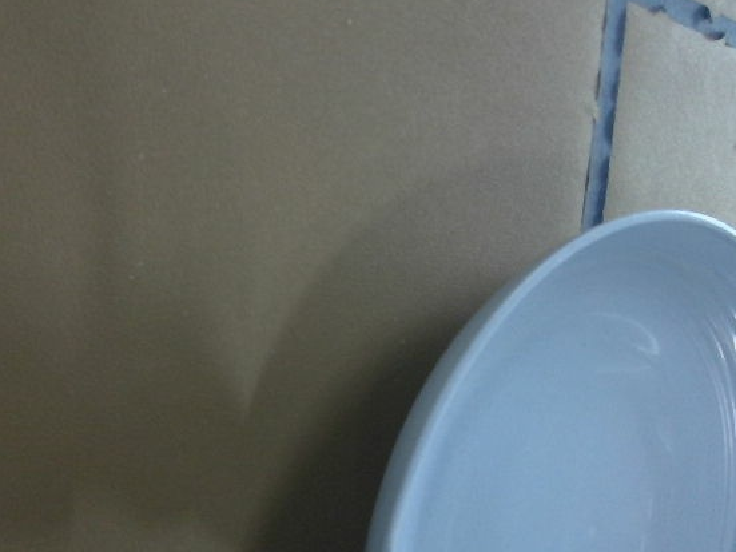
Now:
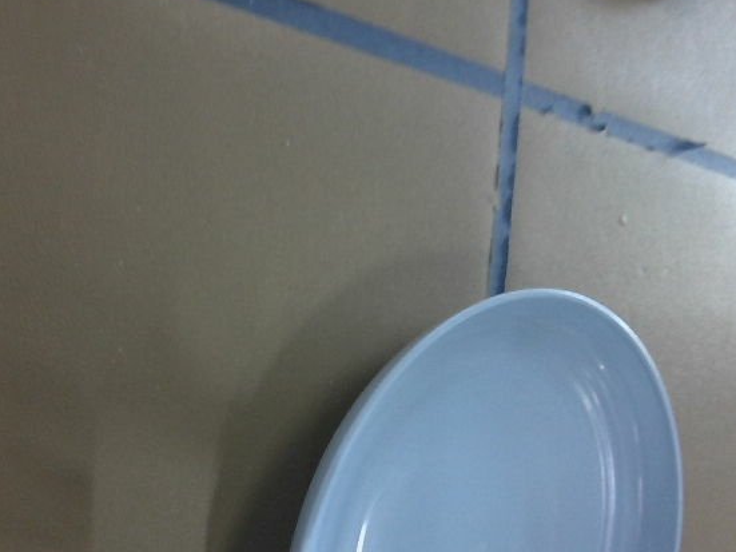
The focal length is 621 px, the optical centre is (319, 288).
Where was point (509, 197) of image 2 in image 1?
[612, 109]
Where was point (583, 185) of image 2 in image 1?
[696, 102]
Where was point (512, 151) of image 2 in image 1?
[616, 55]
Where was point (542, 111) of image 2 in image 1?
[653, 10]
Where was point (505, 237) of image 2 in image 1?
[606, 157]
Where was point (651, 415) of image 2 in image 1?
out of view
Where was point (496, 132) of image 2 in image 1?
[598, 30]
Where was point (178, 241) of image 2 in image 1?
[216, 132]
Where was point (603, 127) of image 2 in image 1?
[721, 35]
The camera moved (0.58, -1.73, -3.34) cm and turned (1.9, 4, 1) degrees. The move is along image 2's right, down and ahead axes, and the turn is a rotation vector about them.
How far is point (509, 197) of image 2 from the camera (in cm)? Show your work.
Same point in image 1: (612, 109)
Lens distortion: small
Corrected for the turn = (612, 109) rotated by (-1.9, -4, -1) degrees = (555, 131)
Disparity in y = 131 - 197 = -66 px
Pixels from centre = 131 - 288 = -157 px
Depth = (focal length × move down - pixels from centre × move ahead) / disparity = (621 × (-1.73) - (-157) × (-3.34)) / (-66) = (-1074.33 - 524.38) / (-66) = -1598.71 / (-66) = 24.2 cm
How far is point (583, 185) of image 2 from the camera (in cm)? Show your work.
Same point in image 1: (696, 102)
Lens distortion: small
Corrected for the turn = (696, 102) rotated by (-1.9, -4, -1) degrees = (633, 125)
Disparity in y = 125 - 185 = -60 px
Pixels from centre = 125 - 288 = -163 px
Depth = (focal length × move down - pixels from centre × move ahead) / disparity = (621 × (-1.73) - (-163) × (-3.34)) / (-60) = (-1074.33 - 544.42) / (-60) = -1618.75 / (-60) = 27.0 cm
